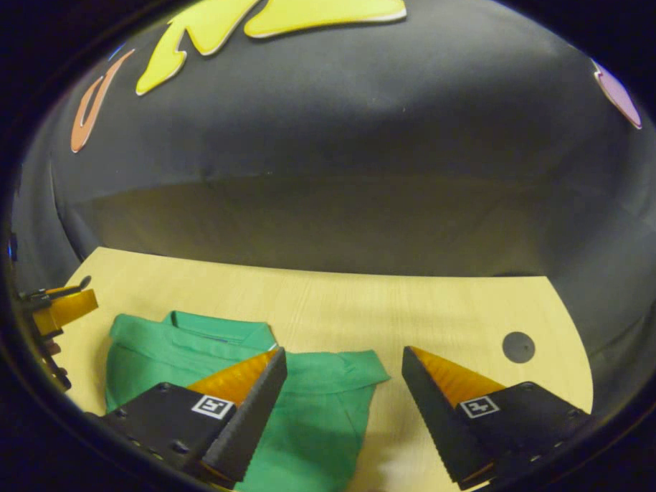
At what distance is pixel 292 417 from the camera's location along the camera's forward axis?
0.501 ft

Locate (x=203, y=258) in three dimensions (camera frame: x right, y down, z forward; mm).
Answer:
(-217, 22, 356)

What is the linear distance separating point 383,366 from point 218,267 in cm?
30.0

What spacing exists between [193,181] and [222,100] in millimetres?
113

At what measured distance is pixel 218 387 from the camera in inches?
3.28

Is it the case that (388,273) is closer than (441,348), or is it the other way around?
(441,348)

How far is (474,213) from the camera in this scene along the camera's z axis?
206 millimetres

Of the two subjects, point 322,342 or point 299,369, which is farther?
point 322,342

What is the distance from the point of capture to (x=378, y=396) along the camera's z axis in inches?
6.85

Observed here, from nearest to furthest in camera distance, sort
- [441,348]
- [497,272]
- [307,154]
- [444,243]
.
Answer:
[307,154], [441,348], [444,243], [497,272]

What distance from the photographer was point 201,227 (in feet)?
0.94

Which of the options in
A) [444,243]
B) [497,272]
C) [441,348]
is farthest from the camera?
[497,272]

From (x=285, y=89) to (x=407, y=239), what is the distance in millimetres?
220

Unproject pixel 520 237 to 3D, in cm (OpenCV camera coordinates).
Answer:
(24.4, -1.5, 21.7)

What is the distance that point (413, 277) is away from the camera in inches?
12.39

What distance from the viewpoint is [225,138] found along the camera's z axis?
182 mm

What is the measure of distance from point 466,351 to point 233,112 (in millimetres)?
370

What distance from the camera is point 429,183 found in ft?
0.62

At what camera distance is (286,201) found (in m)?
0.23

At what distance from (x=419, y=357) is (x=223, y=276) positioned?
31.1cm

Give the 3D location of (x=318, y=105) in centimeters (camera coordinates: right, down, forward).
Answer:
(-1.0, -12.8, 15.2)

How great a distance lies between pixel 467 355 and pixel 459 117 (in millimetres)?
273

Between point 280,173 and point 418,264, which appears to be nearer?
point 280,173
